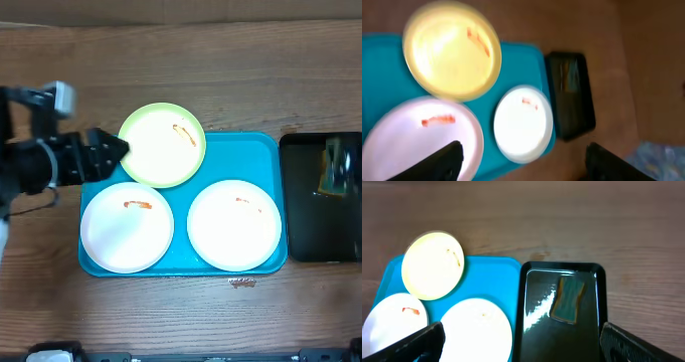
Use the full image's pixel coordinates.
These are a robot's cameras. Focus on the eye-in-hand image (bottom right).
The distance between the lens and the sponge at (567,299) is 14.6 inches.
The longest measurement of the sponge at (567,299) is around 4.4 inches.
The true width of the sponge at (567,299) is 2.1 inches.
